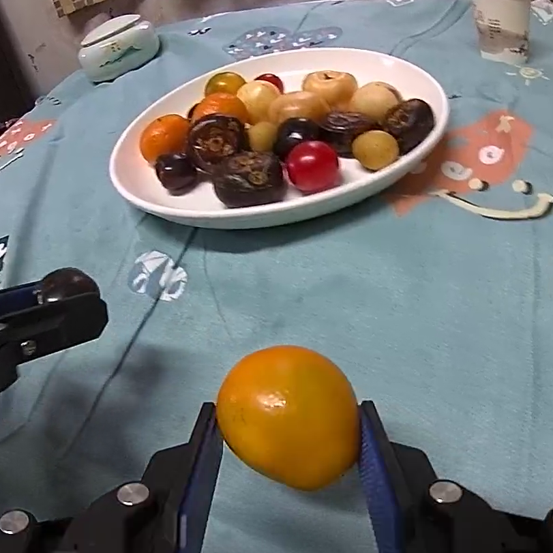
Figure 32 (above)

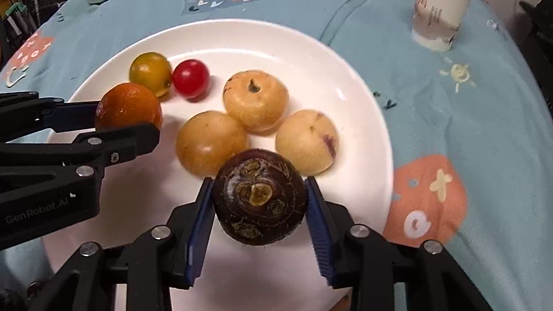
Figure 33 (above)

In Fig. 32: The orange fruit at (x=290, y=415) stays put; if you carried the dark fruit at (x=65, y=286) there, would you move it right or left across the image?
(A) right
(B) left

A

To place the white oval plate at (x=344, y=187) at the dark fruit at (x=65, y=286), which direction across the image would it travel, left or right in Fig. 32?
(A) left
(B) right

A

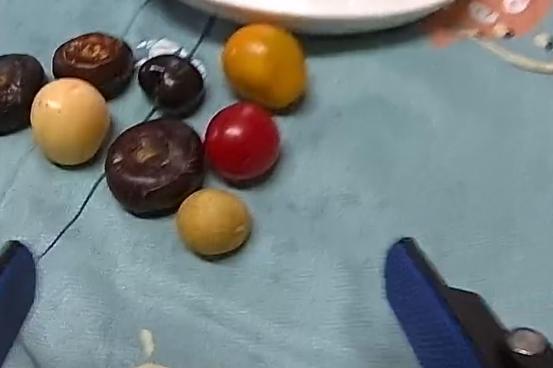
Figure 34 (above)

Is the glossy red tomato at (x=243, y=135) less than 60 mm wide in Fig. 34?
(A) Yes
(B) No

A

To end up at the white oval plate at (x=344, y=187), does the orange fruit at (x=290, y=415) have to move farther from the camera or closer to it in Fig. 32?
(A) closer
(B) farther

B

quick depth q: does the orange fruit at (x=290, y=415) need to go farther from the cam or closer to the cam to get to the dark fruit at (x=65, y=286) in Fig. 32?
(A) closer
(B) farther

B

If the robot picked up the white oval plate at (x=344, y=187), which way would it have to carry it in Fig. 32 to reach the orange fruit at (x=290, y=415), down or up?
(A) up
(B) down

B

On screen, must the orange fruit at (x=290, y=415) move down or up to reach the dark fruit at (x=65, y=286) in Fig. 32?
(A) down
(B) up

B

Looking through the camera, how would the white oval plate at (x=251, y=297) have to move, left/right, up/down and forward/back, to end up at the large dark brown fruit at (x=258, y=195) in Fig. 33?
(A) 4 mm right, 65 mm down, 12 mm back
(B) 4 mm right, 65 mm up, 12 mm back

B

